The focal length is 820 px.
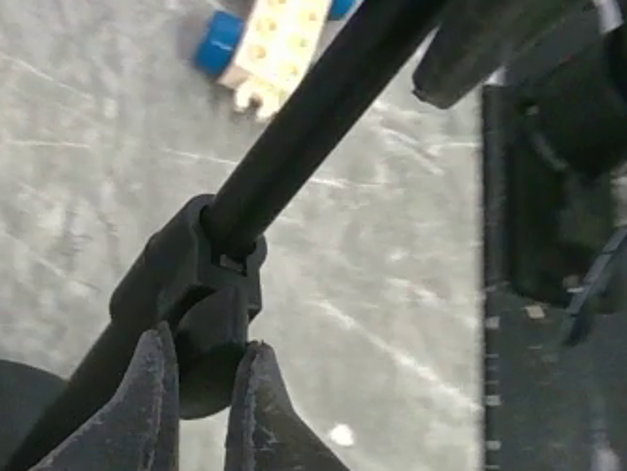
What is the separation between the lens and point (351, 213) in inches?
15.29

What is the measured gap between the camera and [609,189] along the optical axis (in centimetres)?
45.8

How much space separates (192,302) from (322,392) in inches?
8.34

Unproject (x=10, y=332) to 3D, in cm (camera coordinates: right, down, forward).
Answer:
(-11.5, 3.7, 29.9)

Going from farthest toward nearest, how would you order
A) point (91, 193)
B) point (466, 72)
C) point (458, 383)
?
point (458, 383) → point (91, 193) → point (466, 72)

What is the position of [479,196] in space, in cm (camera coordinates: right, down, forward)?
(8.5, -2.0, 42.9)

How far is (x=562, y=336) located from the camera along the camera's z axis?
420 millimetres

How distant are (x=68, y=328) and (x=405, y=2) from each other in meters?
0.226

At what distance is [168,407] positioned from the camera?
0.345ft

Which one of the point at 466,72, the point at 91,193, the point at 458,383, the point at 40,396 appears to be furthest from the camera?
the point at 458,383

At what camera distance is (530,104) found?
0.446 meters

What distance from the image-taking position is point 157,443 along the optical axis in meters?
0.093

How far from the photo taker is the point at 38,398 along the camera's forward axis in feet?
0.921

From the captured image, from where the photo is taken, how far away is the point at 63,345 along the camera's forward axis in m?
0.307

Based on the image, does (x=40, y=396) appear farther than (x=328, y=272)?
No

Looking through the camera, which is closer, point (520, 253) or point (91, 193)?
point (91, 193)

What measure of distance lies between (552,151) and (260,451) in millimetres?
376

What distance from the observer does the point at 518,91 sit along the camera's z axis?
455 millimetres

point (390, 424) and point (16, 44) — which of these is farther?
point (390, 424)

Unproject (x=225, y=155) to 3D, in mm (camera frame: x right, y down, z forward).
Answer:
(-40, -36, 366)

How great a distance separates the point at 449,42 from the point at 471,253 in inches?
12.30

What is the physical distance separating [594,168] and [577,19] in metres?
0.107

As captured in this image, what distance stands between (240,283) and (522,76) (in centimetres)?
34.8
